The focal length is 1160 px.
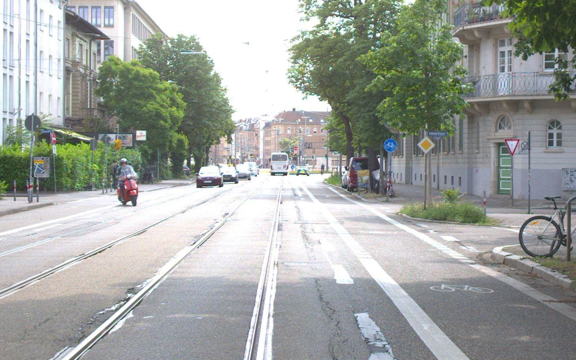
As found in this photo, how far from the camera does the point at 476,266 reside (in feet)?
61.0

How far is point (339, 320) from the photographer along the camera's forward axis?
37.7 ft

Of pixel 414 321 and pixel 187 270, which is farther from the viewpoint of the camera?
pixel 187 270

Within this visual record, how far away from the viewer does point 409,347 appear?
32.6 ft

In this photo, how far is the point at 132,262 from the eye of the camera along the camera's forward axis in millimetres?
17706

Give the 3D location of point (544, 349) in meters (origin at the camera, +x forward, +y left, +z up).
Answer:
(9.99, -2.21, -1.45)

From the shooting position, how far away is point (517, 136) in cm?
4748

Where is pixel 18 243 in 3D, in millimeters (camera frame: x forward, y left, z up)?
(22018, 5106, -1191)

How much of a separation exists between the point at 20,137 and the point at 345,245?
52.6 meters

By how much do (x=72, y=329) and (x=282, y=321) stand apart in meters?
2.04

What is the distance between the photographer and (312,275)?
16.1 metres

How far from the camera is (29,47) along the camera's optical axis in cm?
7449

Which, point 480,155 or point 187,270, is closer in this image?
point 187,270

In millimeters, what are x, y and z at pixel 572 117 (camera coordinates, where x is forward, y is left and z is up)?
(49703, -12175, 2651)

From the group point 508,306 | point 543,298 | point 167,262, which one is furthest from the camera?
point 167,262

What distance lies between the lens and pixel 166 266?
56.4 feet

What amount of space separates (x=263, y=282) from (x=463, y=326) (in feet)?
14.2

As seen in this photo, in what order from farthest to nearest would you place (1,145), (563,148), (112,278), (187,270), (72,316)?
(1,145) → (563,148) → (187,270) → (112,278) → (72,316)

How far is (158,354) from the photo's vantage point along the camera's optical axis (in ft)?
30.8

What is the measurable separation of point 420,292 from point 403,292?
226 mm

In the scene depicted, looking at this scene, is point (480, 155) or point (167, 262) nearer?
point (167, 262)

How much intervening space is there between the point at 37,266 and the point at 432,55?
22328 millimetres

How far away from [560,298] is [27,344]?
6884 mm
